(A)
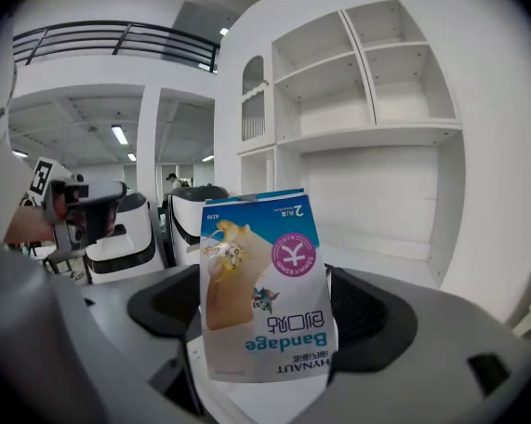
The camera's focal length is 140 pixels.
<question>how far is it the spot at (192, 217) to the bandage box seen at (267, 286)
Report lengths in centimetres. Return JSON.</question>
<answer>{"estimate_cm": 114.2}</answer>
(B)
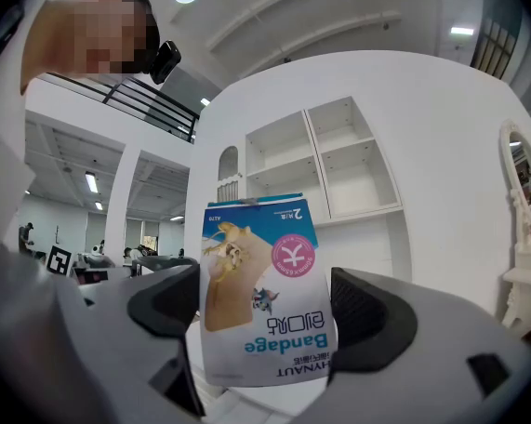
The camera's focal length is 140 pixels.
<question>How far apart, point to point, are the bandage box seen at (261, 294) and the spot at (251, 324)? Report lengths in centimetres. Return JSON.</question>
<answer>{"estimate_cm": 1.8}</answer>
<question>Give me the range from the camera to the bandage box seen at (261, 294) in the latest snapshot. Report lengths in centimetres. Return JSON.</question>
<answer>{"estimate_cm": 7.5}</answer>
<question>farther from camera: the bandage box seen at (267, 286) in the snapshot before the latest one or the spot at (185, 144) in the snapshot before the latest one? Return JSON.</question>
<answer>{"estimate": "spot at (185, 144) in the snapshot before the latest one"}</answer>
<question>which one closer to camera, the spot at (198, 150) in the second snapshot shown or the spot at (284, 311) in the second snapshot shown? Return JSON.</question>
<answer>{"estimate": "spot at (284, 311) in the second snapshot shown"}</answer>
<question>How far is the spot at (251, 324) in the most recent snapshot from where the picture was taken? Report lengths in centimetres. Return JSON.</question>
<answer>{"estimate_cm": 6.8}</answer>
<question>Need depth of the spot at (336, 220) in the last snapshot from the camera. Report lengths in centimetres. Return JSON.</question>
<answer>{"estimate_cm": 53.2}</answer>
